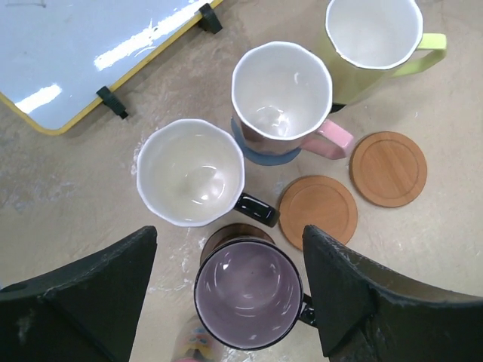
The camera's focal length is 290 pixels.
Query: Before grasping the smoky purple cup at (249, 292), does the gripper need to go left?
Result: No
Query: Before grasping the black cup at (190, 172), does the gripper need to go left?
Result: Yes
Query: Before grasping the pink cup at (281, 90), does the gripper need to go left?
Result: No
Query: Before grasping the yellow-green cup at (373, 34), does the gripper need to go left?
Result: No
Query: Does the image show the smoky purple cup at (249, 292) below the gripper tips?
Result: Yes.
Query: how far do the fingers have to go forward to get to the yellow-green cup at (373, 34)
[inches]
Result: Still 8.6 inches.
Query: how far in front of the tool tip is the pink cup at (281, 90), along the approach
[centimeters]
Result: Still 19.3 centimeters.
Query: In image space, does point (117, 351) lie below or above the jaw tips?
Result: In the photo, point (117, 351) is below the jaw tips.
